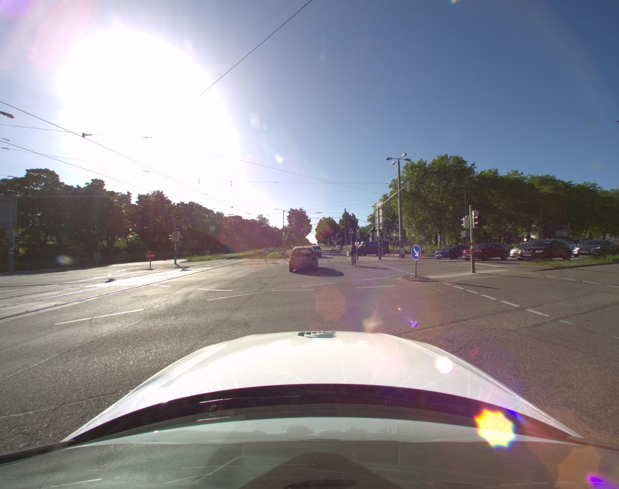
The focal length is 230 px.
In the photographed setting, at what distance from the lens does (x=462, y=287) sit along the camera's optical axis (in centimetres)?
747

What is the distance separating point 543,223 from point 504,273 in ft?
202

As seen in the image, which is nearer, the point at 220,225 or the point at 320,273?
the point at 320,273

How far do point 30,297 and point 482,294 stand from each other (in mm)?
13991

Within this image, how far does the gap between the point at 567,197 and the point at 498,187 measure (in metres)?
21.6

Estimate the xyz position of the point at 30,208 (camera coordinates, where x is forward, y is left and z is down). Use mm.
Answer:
(31022, 37974, -4543)

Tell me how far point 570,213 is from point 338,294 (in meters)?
69.1

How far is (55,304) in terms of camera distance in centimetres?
643

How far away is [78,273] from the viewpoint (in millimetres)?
14700

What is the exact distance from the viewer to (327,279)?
9886 mm

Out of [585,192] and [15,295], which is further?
[585,192]

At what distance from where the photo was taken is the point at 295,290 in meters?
7.56

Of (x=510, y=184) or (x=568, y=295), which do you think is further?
(x=510, y=184)

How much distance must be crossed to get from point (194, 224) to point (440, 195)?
165 feet

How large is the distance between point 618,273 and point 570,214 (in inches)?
2260

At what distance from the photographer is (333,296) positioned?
22.0ft

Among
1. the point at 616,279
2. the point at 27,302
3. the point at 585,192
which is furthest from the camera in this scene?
the point at 585,192

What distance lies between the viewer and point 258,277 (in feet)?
36.6

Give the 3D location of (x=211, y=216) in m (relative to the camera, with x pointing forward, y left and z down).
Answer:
(68.26, 30.21, -7.60)

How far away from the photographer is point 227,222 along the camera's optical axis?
69.7m

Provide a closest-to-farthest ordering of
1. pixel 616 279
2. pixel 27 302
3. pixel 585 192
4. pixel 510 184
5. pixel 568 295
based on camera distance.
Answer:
pixel 568 295, pixel 27 302, pixel 616 279, pixel 510 184, pixel 585 192

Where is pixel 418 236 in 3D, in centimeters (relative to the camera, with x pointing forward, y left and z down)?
(4352, -1961, -119)

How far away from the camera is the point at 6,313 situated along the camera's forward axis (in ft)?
18.4
